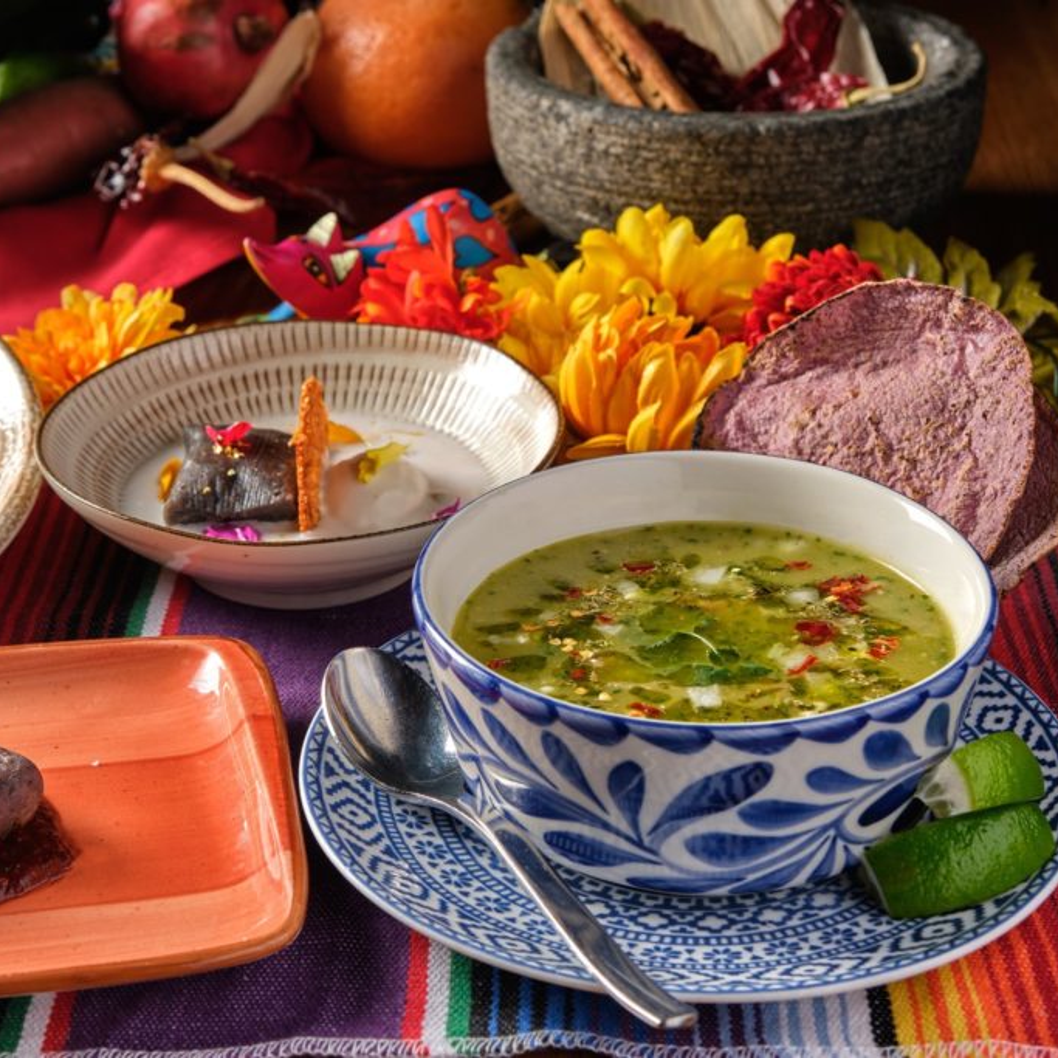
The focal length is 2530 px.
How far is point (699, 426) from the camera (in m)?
0.853
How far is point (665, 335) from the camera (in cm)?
89.9
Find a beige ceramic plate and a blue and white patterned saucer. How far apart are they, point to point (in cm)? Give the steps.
Beige ceramic plate: at (262, 388), depth ≈ 94.0 cm
Blue and white patterned saucer: at (674, 925), depth ≈ 65.5 cm
Difference across the image ≈ 19.1 cm
Depth difference = 94.0 - 65.5 = 28.5 cm
Total distance = sqrt(difference across the image^2 + depth difference^2) = sqrt(19.1^2 + 28.5^2) = 34.3 cm
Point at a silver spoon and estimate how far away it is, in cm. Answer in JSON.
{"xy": [434, 778], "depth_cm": 70.5}
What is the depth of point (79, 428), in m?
0.890
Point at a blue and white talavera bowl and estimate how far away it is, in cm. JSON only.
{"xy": [697, 767], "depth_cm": 63.3}
